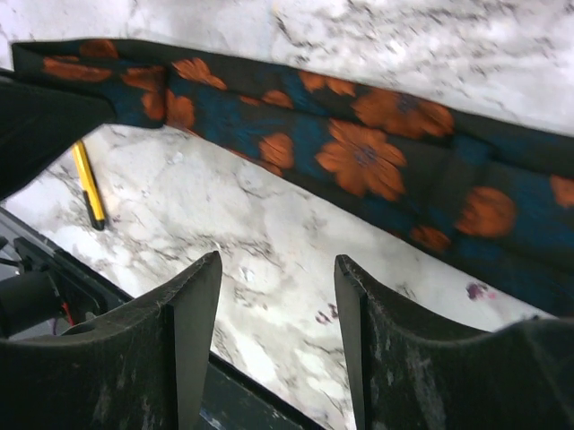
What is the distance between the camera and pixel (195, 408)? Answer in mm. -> 111 mm
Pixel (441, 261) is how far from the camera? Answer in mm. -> 164 mm
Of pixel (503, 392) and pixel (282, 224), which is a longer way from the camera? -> Pixel (282, 224)
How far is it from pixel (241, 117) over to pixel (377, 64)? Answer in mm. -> 77 mm
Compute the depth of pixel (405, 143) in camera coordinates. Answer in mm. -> 151 mm
